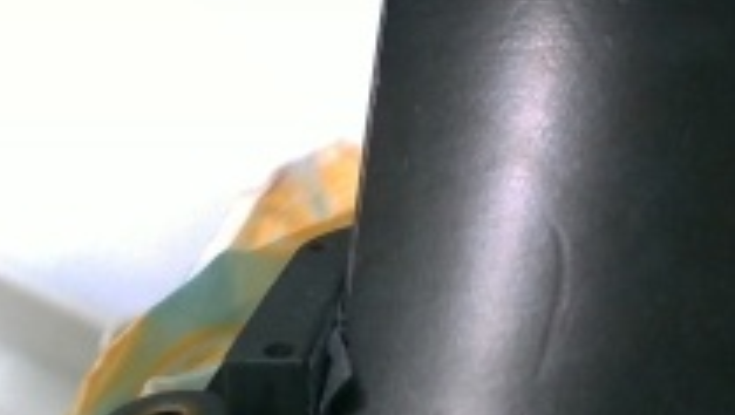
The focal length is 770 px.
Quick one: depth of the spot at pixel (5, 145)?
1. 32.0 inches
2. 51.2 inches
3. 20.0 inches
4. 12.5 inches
4
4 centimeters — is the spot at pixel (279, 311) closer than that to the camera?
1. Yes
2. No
2
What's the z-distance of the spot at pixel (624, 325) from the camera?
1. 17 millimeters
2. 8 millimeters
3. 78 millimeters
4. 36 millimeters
3
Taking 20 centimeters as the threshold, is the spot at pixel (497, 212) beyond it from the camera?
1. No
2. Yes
1
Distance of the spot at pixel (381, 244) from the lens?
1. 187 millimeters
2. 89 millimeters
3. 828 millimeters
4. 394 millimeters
2
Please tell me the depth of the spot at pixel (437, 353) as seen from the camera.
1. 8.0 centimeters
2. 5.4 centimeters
1
